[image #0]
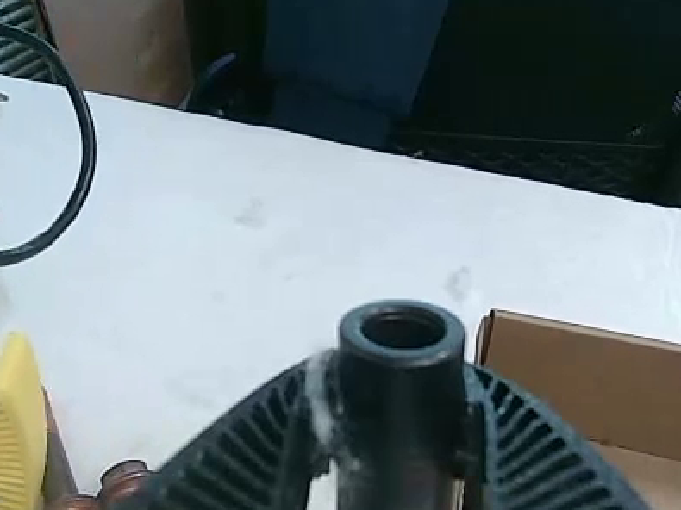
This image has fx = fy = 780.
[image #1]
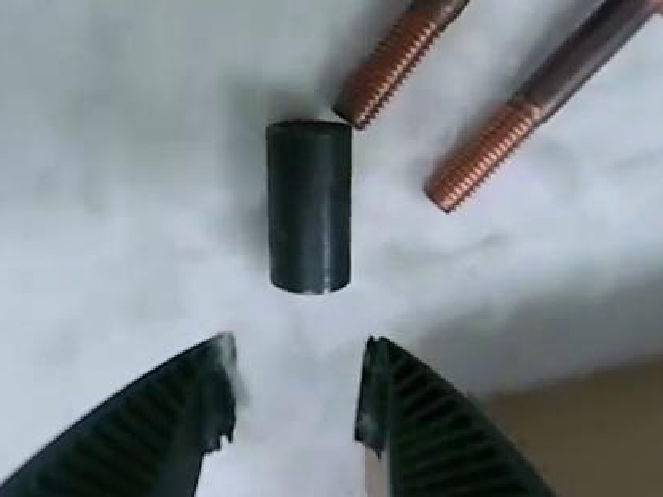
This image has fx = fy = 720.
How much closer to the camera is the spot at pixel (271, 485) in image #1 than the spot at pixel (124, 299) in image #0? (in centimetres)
15.6

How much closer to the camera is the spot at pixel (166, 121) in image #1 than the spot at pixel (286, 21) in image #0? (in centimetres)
36.9

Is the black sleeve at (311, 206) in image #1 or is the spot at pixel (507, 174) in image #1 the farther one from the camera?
spot at pixel (507, 174) in image #1

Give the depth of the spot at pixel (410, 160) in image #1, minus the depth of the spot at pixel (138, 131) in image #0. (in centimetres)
-29.8

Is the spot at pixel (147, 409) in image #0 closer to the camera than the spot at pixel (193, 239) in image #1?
no

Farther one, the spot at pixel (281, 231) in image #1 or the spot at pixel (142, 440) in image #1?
spot at pixel (281, 231) in image #1

